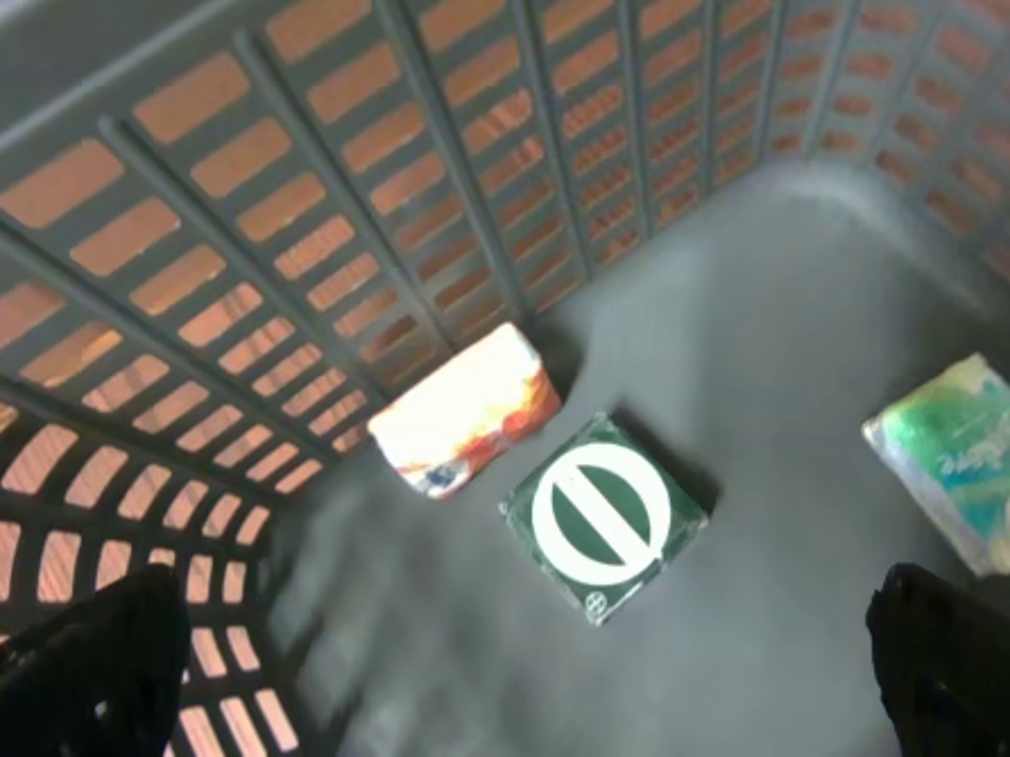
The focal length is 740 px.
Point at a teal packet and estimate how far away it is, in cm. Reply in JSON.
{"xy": [1006, 495], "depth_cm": 27.3}
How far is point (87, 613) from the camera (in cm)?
7.9
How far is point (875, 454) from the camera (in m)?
0.314
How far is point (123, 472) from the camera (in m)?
0.249
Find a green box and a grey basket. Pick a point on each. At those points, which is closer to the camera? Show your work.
Green box: at (603, 520), depth ≈ 29.9 cm
Grey basket: at (247, 164), depth ≈ 19.6 cm
Compare the depths: 19.6 < 29.9
Answer: grey basket
